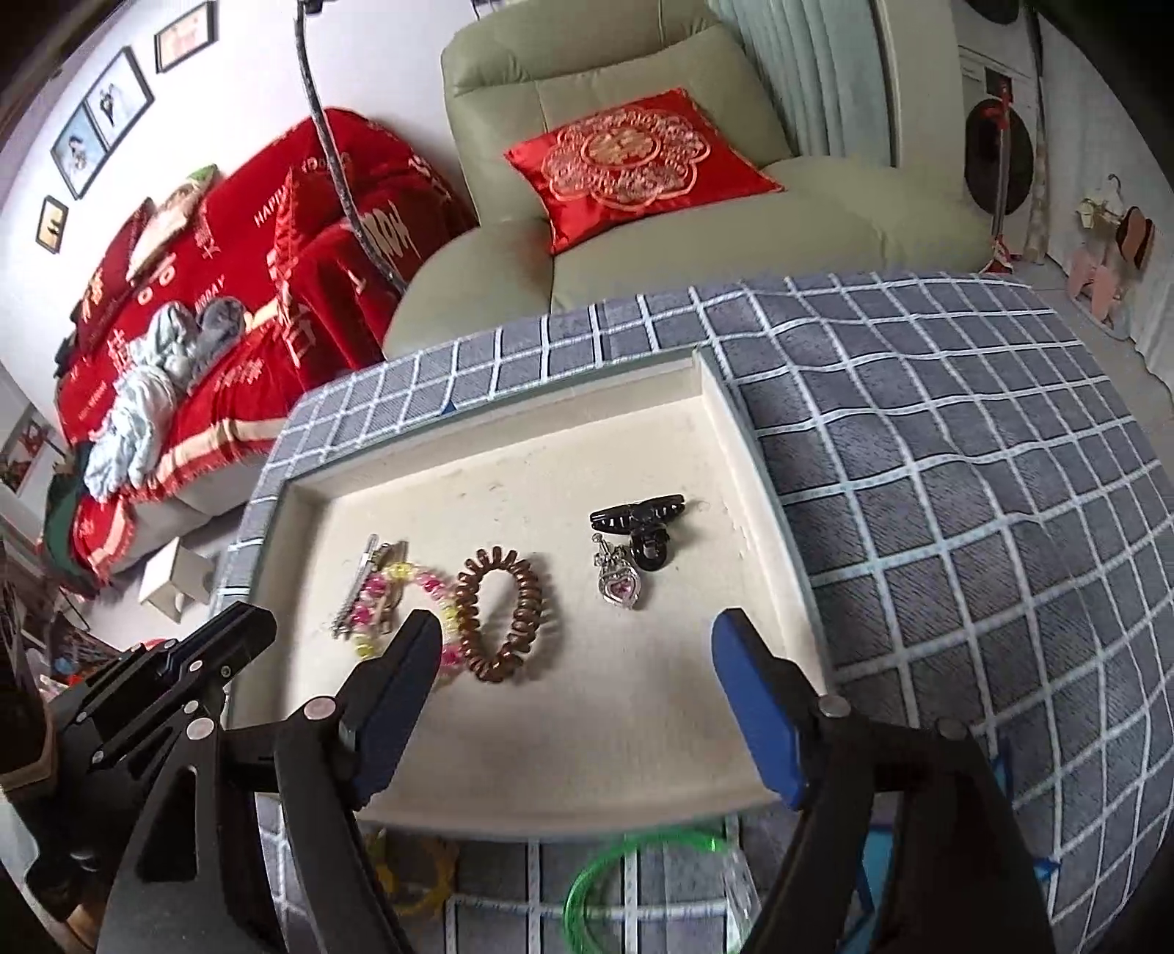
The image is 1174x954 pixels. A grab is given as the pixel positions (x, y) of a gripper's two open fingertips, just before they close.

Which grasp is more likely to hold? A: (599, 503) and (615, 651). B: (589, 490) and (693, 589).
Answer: B

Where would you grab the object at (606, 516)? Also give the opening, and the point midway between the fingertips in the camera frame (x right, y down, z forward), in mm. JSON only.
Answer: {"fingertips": [[561, 524], [710, 551]], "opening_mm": 73, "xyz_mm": [26, 16, 204]}

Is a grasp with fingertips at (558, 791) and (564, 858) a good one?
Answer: Yes

